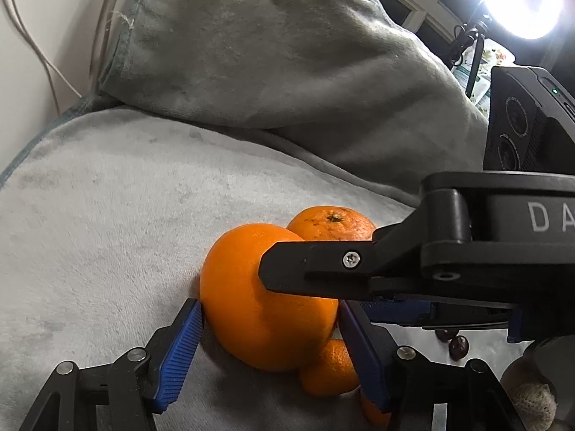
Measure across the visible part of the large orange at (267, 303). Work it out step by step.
Physical size ≈ 6.9 cm
Opposite edges: (227, 232), (303, 365)
Apparent size = √((303 - 227)² + (365 - 232)²) = 153 px
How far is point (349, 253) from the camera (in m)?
0.072
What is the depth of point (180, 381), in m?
0.078
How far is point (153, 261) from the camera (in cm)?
14.1
